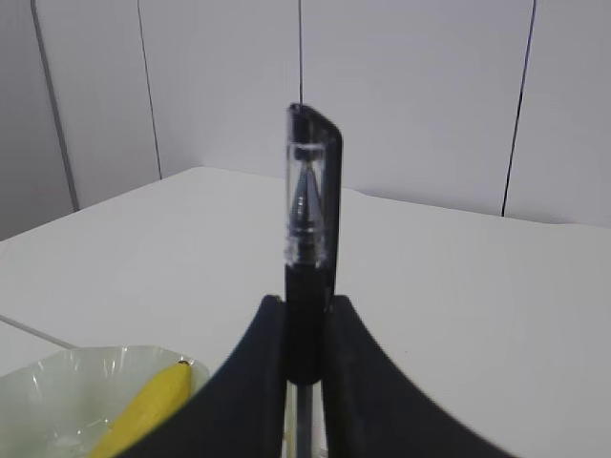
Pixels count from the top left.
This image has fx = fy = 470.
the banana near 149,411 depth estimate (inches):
13.6
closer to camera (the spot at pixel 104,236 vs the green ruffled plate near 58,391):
green ruffled plate near 58,391
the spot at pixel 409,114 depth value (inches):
34.5
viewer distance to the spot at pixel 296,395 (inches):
4.5
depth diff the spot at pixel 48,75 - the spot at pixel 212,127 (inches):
7.6
